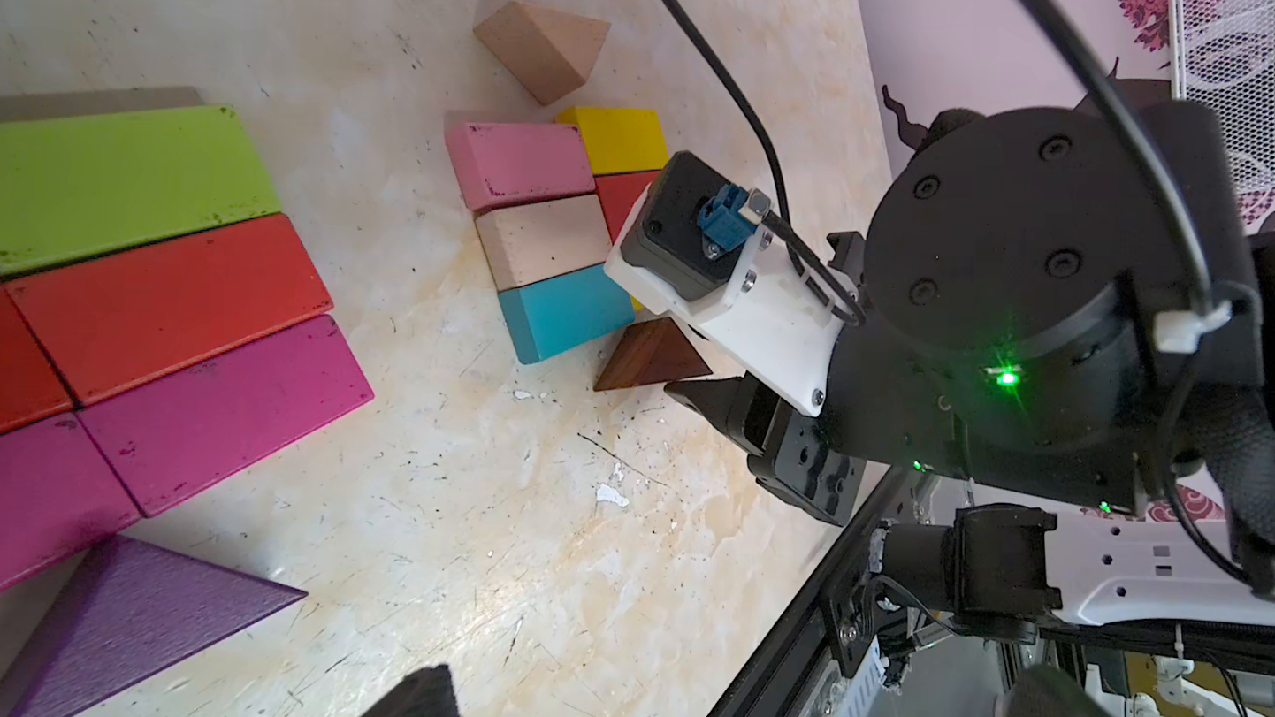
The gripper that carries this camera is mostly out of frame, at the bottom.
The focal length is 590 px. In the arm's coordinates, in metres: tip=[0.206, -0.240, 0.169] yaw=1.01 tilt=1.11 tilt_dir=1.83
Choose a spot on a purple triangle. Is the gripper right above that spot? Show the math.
Purple triangle: pixel (145, 605)
Where the gripper would land: (322, 619)
Offset right in the picture ≈ -0.049 m
Offset up in the picture ≈ 0.010 m
Picture right, in the arm's axes = (cos(yaw), sin(yaw)) = (cos(1.01), sin(1.01)) = (0.532, 0.847)
Picture up, in the arm's axes = (-sin(yaw), cos(yaw)) = (-0.847, 0.532)
Move = offset right × picture right + offset up × picture up = -0.049 × (0.532, 0.847) + 0.010 × (-0.847, 0.532) = (-0.035, -0.036) m
New position = tip + move = (0.206, -0.240) + (-0.035, -0.036) = (0.171, -0.276) m
Length of the move = √((-0.035)² + (-0.036)²) = 0.050 m
Lined up (within 0.02 m)? 0.050 ≥ 0.02, so no
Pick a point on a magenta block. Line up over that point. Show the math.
Magenta block: pixel (203, 421)
Where the gripper would land: (322, 619)
Offset right in the picture ≈ -0.042 m
Offset up in the picture ≈ 0.052 m
Picture right, in the arm's axes = (cos(yaw), sin(yaw)) = (cos(1.01), sin(1.01)) = (0.532, 0.847)
Picture up, in the arm's axes = (-sin(yaw), cos(yaw)) = (-0.847, 0.532)
Move = offset right × picture right + offset up × picture up = -0.042 × (0.532, 0.847) + 0.052 × (-0.847, 0.532) = (-0.066, -0.008) m
New position = tip + move = (0.206, -0.240) + (-0.066, -0.008) = (0.140, -0.248) m
Length of the move = √((-0.066)² + (-0.008)²) = 0.066 m
Lined up to begin with (within 0.02 m)? 0.066 ≥ 0.02, so no
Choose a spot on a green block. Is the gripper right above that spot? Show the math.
Green block: pixel (68, 188)
Where the gripper would land: (322, 619)
Offset right in the picture ≈ -0.076 m
Offset up in the picture ≈ 0.099 m
Picture right, in the arm's axes = (cos(yaw), sin(yaw)) = (cos(1.01), sin(1.01)) = (0.532, 0.847)
Picture up, in the arm's axes = (-sin(yaw), cos(yaw)) = (-0.847, 0.532)
Move = offset right × picture right + offset up × picture up = -0.076 × (0.532, 0.847) + 0.099 × (-0.847, 0.532) = (-0.124, -0.012) m
New position = tip + move = (0.206, -0.240) + (-0.124, -0.012) = (0.082, -0.252) m
Length of the move = √((-0.124)² + (-0.012)²) = 0.125 m
Lined up (within 0.02 m)? 0.125 ≥ 0.02, so no
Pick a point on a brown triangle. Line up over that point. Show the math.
Brown triangle: pixel (652, 358)
Where the gripper would land: (322, 619)
Offset right in the picture ≈ 0.116 m
Offset up in the picture ≈ 0.100 m
Picture right, in the arm's axes = (cos(yaw), sin(yaw)) = (cos(1.01), sin(1.01)) = (0.532, 0.847)
Picture up, in the arm's axes = (-sin(yaw), cos(yaw)) = (-0.847, 0.532)
Move = offset right × picture right + offset up × picture up = 0.116 × (0.532, 0.847) + 0.100 × (-0.847, 0.532) = (-0.023, 0.151) m
New position = tip + move = (0.206, -0.240) + (-0.023, 0.151) = (0.183, -0.089) m
Length of the move = √((-0.023)² + 0.151²) = 0.153 m
Lined up to begin with (within 0.02 m)? 0.153 ≥ 0.02, so no
